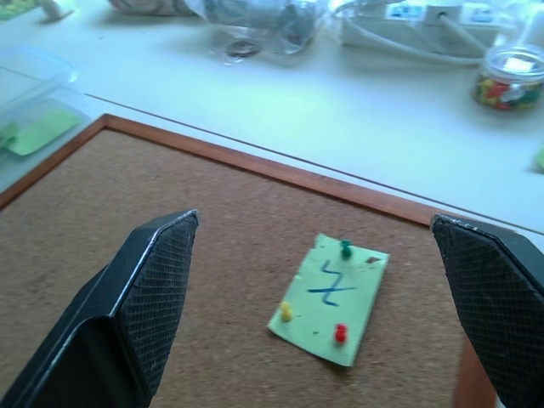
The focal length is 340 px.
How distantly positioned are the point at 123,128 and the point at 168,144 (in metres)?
0.062

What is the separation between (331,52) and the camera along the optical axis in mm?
374

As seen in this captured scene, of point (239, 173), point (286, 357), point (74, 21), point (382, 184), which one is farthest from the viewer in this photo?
point (74, 21)

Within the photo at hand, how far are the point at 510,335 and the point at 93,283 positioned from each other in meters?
0.082

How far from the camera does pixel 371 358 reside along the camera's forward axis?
179 millimetres

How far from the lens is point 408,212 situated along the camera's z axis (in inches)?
9.34

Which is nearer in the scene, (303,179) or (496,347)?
(496,347)

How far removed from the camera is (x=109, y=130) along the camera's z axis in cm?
34.7

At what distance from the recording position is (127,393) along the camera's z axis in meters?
0.063

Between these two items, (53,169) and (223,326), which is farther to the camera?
(53,169)

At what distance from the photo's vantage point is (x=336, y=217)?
24.4cm

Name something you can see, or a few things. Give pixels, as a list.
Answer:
- clear box (25, 102)

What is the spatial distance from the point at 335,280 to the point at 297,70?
243mm

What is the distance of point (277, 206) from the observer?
0.842ft

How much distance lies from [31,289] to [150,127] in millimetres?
177

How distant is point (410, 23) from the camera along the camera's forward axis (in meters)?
0.307

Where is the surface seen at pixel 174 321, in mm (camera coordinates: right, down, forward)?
(-23, 29, 81)

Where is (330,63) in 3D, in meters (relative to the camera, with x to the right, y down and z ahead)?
(0.068, -0.152, 0.361)
